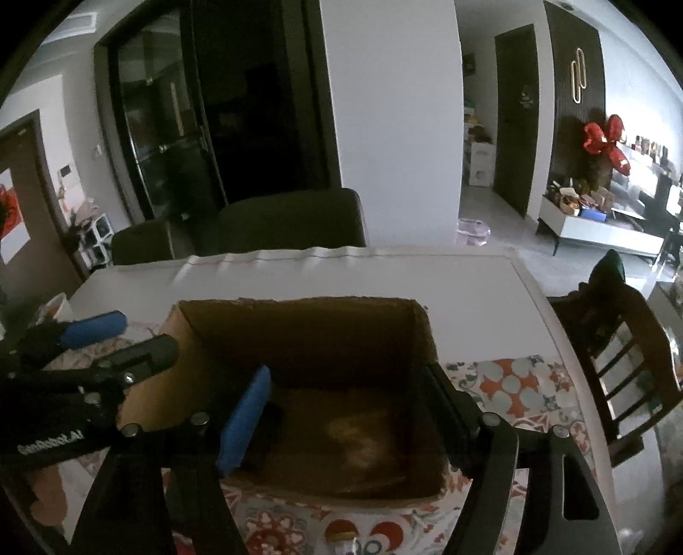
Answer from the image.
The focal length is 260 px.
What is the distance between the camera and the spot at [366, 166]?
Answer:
about 44.4 inches
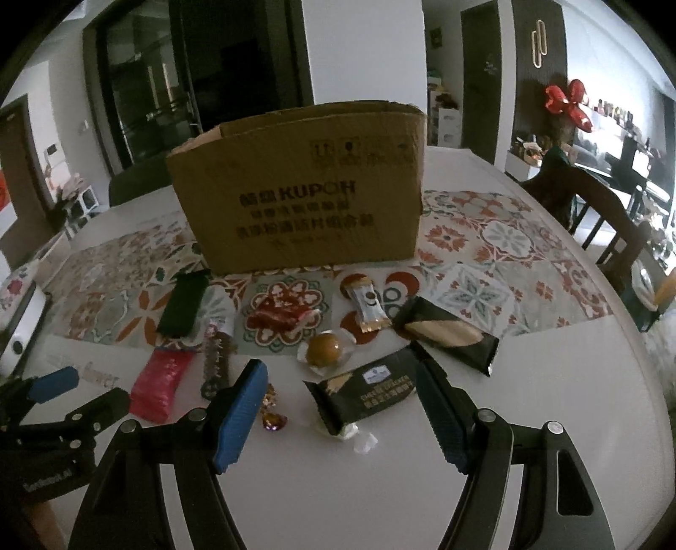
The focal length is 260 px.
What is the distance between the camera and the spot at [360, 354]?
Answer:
about 7.7 inches
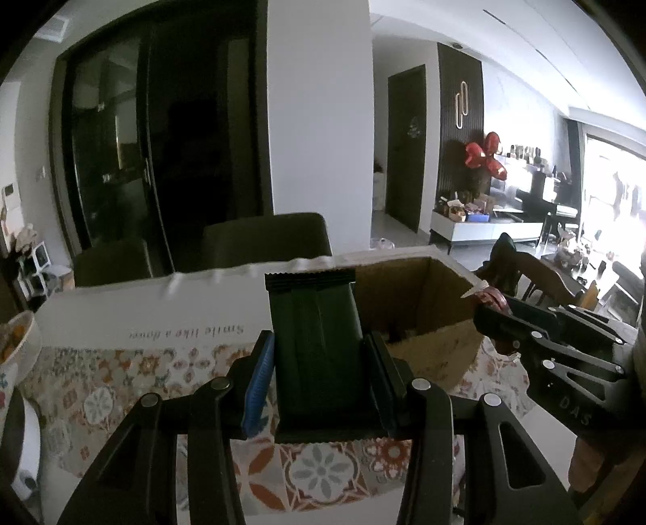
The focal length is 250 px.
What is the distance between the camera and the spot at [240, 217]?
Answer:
about 57.9 inches
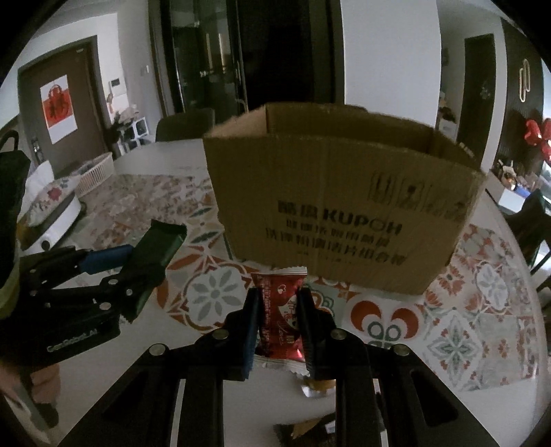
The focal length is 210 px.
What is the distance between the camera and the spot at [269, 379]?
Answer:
about 5.9 inches
